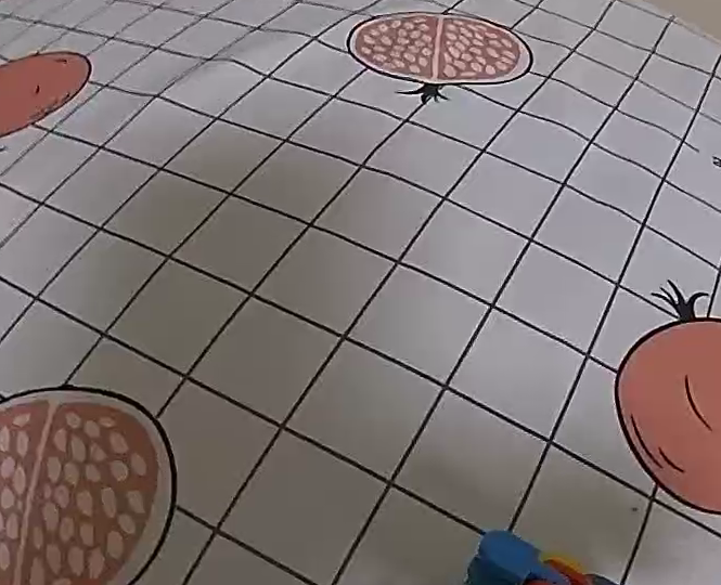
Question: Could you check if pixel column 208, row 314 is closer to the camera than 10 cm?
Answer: nope

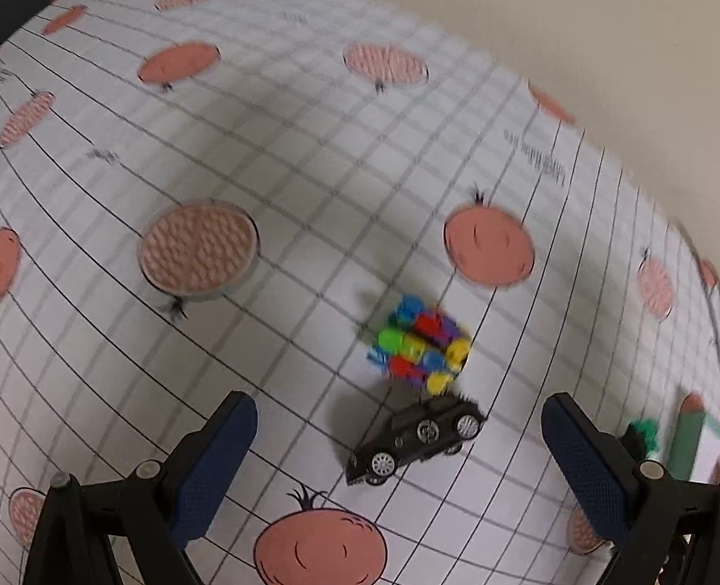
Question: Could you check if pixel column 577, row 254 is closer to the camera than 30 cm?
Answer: yep

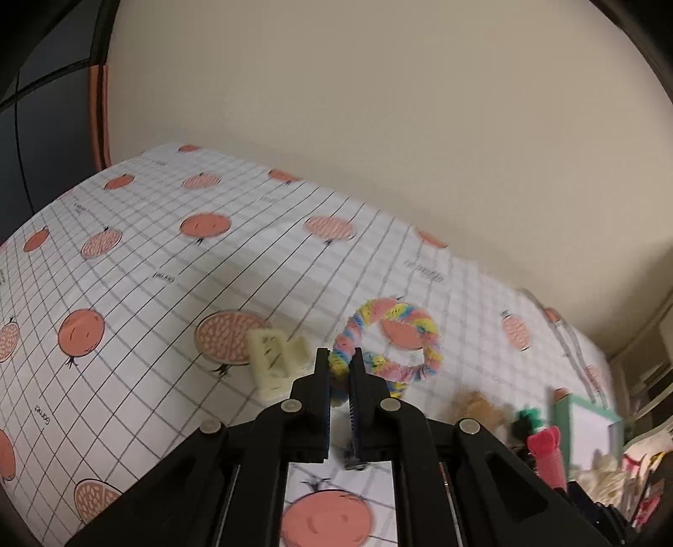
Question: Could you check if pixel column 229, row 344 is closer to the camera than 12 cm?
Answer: nope

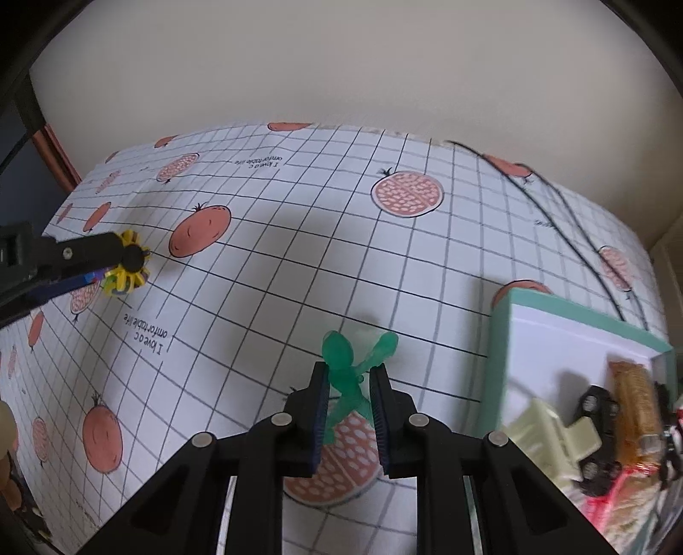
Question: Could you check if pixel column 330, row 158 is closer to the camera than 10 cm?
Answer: nope

